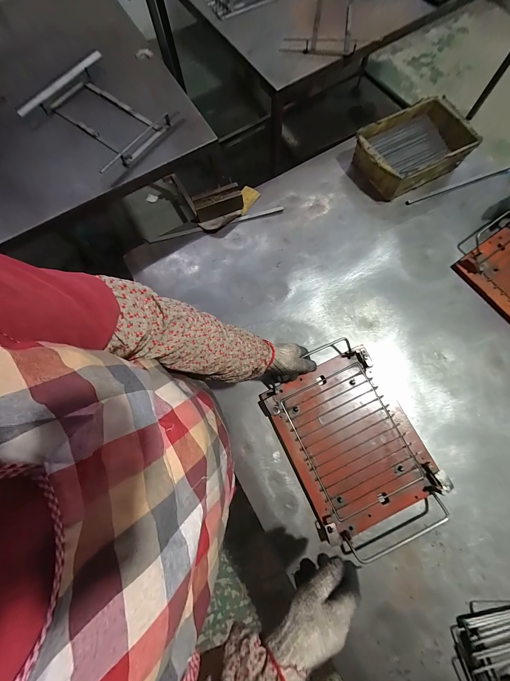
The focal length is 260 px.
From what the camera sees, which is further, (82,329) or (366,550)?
(366,550)

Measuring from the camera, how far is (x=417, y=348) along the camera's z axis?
0.569 metres

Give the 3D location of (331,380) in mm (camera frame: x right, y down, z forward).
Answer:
(162, 84, 549)

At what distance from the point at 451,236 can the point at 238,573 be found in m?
1.389

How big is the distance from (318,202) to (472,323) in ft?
1.534

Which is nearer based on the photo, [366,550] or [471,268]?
[366,550]

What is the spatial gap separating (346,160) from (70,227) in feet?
4.797

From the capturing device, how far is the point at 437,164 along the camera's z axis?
0.614 meters

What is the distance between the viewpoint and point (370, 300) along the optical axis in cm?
60.2

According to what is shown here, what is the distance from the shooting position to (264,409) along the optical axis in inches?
21.94

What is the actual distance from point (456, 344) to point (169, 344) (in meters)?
0.602

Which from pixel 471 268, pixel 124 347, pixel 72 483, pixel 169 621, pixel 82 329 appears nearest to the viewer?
pixel 72 483

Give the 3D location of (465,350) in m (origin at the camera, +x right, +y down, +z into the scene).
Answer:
(0.460, 0.022, 0.564)

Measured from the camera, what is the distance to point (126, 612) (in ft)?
0.511

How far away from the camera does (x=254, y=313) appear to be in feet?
1.979

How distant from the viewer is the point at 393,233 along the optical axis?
0.650 meters

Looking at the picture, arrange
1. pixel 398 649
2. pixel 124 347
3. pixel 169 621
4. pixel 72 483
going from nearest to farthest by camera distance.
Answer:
pixel 72 483 → pixel 169 621 → pixel 124 347 → pixel 398 649

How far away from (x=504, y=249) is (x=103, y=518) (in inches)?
34.99

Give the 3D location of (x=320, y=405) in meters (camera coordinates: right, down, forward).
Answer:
(0.137, 0.134, 0.536)

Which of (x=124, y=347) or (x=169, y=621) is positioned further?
(x=124, y=347)

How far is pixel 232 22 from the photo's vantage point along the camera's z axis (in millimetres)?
799

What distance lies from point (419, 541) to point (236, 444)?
0.383 meters

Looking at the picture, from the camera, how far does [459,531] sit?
0.479 metres
